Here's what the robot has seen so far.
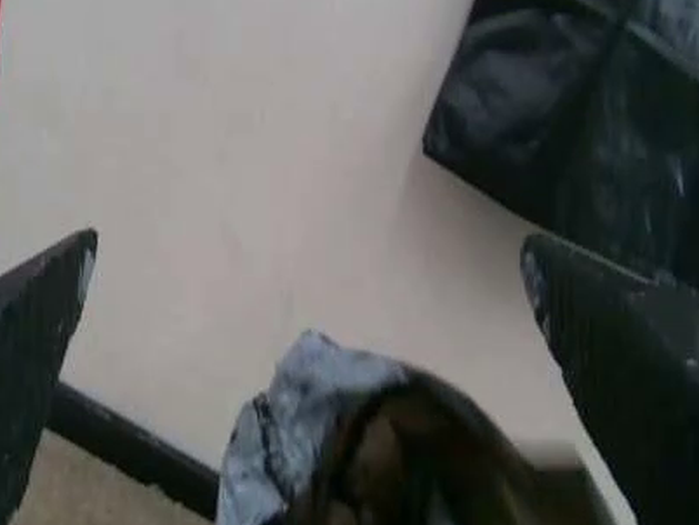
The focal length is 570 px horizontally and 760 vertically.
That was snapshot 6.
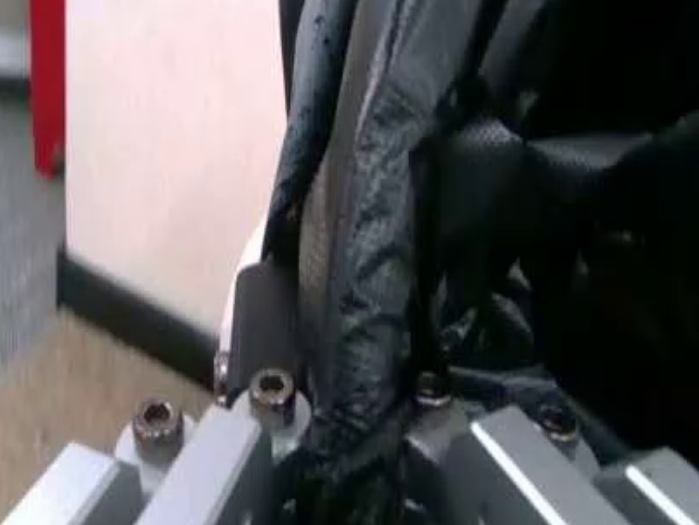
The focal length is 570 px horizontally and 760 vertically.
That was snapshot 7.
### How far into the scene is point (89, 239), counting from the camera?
549 millimetres

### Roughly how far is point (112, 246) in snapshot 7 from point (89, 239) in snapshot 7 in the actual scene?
28 millimetres

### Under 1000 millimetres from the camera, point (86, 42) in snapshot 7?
yes

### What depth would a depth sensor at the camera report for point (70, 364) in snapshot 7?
525 millimetres

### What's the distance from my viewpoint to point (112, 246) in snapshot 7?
544 millimetres

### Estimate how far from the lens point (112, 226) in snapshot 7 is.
535 millimetres

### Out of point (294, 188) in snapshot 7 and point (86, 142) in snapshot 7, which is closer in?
point (294, 188) in snapshot 7

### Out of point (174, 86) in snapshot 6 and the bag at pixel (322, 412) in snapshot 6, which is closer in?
the bag at pixel (322, 412) in snapshot 6

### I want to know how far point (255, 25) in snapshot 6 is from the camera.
488 millimetres

